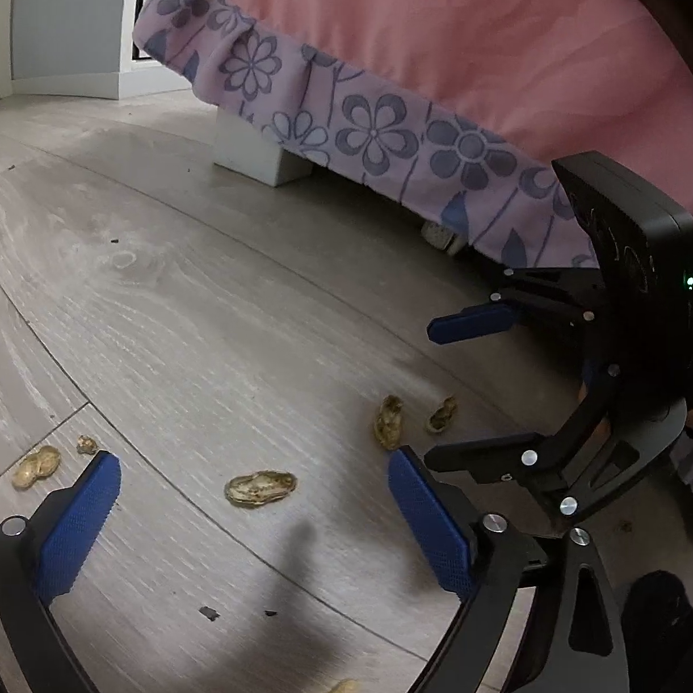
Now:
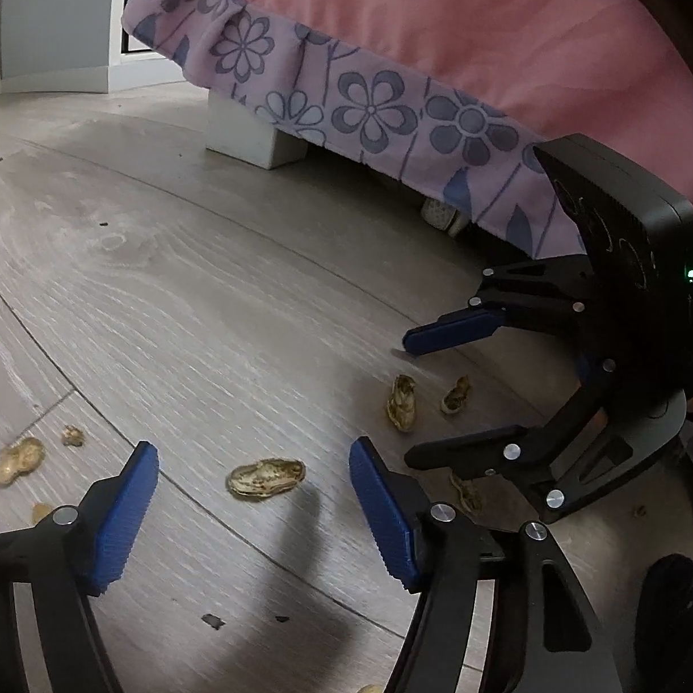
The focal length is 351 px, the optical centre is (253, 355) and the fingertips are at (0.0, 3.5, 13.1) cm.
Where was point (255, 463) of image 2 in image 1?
[250, 474]
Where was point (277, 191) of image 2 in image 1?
[280, 210]
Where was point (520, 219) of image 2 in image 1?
[516, 243]
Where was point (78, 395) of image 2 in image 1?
[91, 407]
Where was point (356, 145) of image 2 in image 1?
[358, 167]
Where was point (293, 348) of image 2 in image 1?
[288, 367]
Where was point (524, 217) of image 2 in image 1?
[519, 240]
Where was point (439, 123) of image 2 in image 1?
[439, 148]
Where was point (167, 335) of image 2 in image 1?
[173, 352]
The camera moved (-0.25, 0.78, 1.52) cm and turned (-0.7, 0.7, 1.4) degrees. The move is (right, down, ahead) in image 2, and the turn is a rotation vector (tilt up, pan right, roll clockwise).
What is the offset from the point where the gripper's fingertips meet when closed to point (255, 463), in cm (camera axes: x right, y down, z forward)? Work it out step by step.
In image 1: (250, 474)
Lens distortion: small
With the camera's turn undone = (250, 474) rotated by (0.7, -0.7, -1.4) degrees = (249, 469)
Disparity in x = 249 − 255 = -6 px, too small to triangulate
Estimated depth ≈ 13.6 cm
Right of the camera = (x − centre x) × depth / focal length = (255 − 253) × 13.6 / 351 = 0.1 cm
Down from the camera = (y − centre y) × depth / focal length = (463 − 355) × 13.6 / 351 = 4.2 cm
From the fingertips = (right, down, depth) − fingertips = (0.1, 4.2, 13.6) − (0.0, 3.5, 13.1) = (0.1, 0.7, 0.5) cm
Between the fingers? yes
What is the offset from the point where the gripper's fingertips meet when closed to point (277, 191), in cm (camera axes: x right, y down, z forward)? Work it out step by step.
In image 1: (280, 210)
Lens distortion: too large to triangulate
Estimated depth ≈ 29.3 cm
Right of the camera ≈ 2.2 cm
Down from the camera ≈ -14.9 cm
From the fingertips = (right, down, depth) − fingertips = (2.2, -14.9, 29.3) − (0.0, 3.5, 13.1) = (2.2, -18.4, 16.2) cm
Between the fingers? no
